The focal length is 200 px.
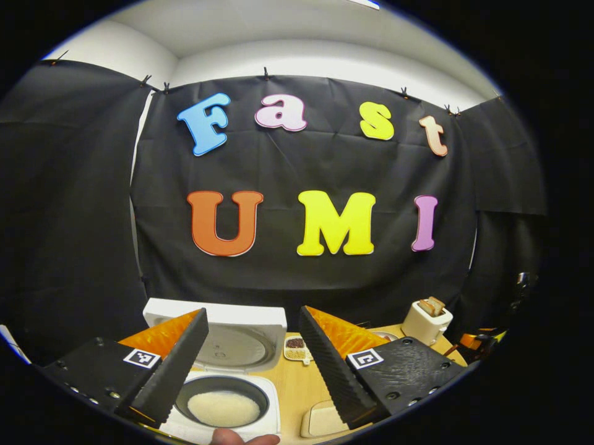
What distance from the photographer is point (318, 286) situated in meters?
0.804

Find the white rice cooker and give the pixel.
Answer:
(271, 426)

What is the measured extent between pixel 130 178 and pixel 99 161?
0.202 meters

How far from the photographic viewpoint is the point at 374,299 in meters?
0.804

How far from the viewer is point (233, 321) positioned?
0.775 ft

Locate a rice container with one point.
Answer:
(324, 420)

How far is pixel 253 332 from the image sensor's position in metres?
0.246

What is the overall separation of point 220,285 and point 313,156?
74.5cm

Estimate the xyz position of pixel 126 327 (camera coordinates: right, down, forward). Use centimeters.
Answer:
(-78.3, 59.4, 54.3)

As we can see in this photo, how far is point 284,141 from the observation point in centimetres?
80.1

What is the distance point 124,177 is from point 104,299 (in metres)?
0.651

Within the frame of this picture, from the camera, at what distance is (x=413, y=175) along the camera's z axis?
0.813m

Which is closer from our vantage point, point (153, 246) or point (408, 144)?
point (153, 246)

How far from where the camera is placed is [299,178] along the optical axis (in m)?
0.807

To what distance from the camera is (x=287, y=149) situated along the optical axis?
31.62 inches

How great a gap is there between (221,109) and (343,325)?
39.72 inches

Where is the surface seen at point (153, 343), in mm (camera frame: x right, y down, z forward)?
(-73, 77, 66)
